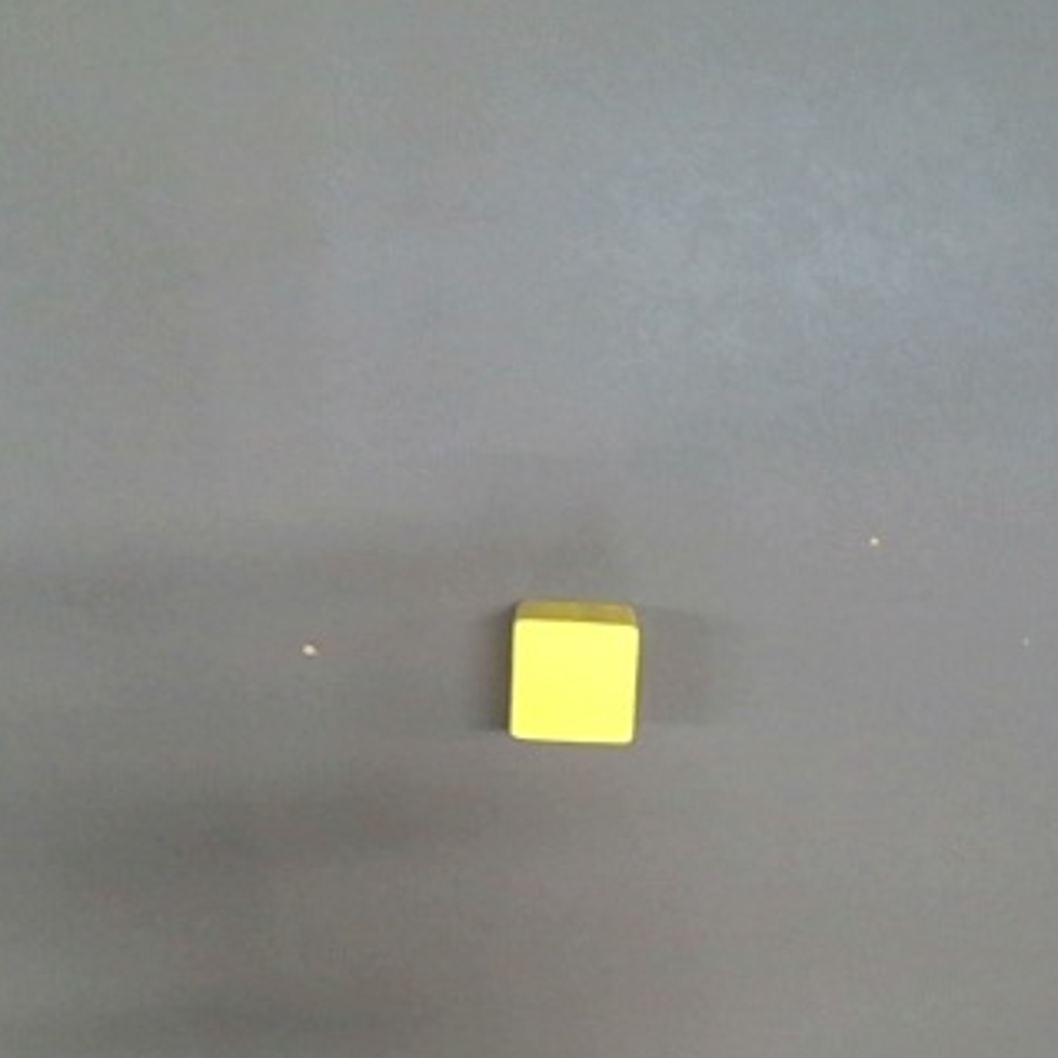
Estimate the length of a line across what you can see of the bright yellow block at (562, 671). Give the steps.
True size: about 4.9 cm
Opposite edges: (515, 669), (638, 675)
Size in pixels = sqrt((638 - 515)^2 + (675 - 669)^2) = 123 px
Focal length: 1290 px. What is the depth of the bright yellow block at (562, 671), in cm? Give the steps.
Depth = focal length * true size / size in pixels = 1290 * 4.9 / 123 = 51.4 cm
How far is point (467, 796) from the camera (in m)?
0.575
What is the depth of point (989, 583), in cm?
55.3
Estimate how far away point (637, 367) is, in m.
0.528
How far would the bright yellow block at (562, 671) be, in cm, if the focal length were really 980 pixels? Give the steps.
Depth = focal length * true size / size in pixels = 980 * 4.9 / 123 = 39.0 cm
